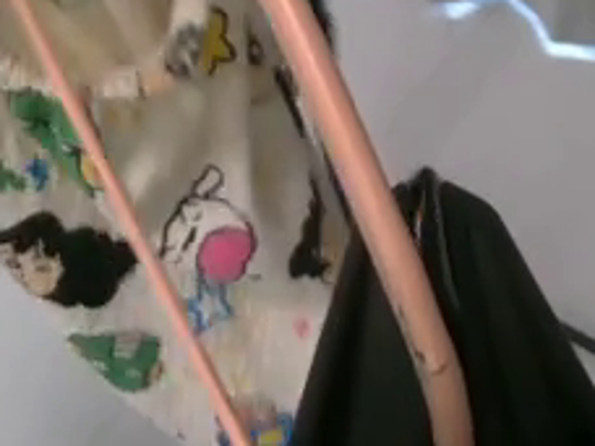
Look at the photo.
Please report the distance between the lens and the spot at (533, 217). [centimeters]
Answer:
That's 127.3 centimeters.
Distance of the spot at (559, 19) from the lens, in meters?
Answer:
About 1.446 meters from the camera.
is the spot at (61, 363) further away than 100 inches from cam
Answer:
Nope
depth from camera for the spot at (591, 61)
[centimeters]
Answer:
The camera is 140.0 centimeters from the spot at (591, 61).
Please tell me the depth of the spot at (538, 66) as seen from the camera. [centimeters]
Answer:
Its depth is about 141.3 centimeters.
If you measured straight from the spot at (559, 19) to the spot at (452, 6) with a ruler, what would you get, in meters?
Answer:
About 0.190 meters.
